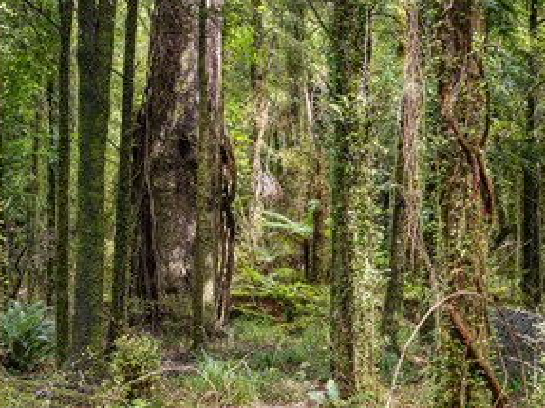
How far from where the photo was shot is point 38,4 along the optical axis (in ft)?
42.2

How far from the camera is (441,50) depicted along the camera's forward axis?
4.55 metres

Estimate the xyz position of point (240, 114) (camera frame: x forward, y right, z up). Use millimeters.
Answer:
(17850, -711, 2013)

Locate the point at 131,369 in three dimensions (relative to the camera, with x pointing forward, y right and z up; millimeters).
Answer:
(5238, -932, -1105)

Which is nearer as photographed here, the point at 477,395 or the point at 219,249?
the point at 477,395

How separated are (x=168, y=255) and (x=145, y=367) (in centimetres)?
484

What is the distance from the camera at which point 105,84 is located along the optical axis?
705cm

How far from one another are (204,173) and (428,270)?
4090mm

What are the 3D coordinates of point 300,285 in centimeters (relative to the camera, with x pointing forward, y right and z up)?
(1531, 57, -162)

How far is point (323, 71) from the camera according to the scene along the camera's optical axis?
17329mm

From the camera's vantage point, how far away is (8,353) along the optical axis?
942cm

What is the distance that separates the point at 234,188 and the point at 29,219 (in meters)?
9.70

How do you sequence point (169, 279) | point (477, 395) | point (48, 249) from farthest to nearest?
point (48, 249) > point (169, 279) > point (477, 395)

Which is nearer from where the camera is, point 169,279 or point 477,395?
point 477,395

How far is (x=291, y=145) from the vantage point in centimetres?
1914

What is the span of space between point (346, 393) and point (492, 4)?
197 inches

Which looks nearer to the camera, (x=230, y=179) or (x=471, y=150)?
(x=471, y=150)

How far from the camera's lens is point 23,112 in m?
16.3

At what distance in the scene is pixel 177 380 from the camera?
665 centimetres

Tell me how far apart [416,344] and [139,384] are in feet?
15.2

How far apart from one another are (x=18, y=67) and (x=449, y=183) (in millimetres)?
10171

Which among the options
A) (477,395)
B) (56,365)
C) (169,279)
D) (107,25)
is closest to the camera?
(477,395)

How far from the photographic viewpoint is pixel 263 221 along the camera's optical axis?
15.3m
